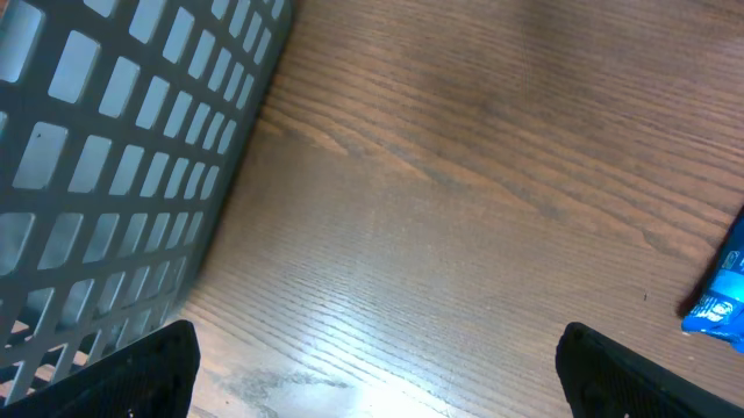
Horizontal alignment with the blue packet located at (714,318) requires moving which way, left or right?

I'm going with right.

Would the gripper still be short of the blue packet located at (714,318) after advancing 300 mm in the direction it points?

Nope.

